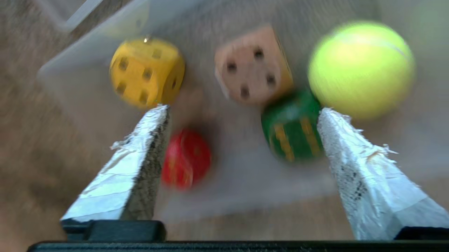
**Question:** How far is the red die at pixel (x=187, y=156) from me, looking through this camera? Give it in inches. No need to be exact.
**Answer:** around 9 inches

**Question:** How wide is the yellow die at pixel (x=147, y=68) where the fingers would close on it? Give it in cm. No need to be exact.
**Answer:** around 7 centimetres

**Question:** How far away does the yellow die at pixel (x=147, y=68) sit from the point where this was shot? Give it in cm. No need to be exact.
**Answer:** around 20 centimetres

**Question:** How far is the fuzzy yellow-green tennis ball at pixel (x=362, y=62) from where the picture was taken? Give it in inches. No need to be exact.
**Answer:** around 6 inches

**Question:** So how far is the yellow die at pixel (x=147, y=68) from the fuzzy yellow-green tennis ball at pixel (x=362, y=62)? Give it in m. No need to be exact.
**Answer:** around 0.17 metres

